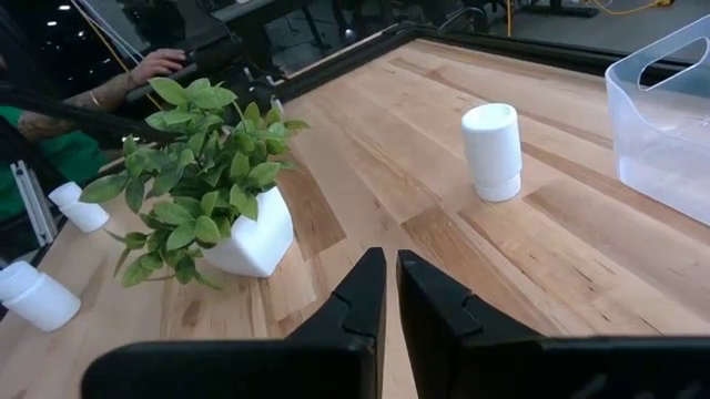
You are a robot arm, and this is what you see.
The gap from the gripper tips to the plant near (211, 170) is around 18 centimetres.
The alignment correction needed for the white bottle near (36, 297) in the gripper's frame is 33 centimetres left and 16 centimetres down.
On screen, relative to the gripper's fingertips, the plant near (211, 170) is higher.
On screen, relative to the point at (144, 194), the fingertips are lower.
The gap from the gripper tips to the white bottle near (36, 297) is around 41 centimetres.
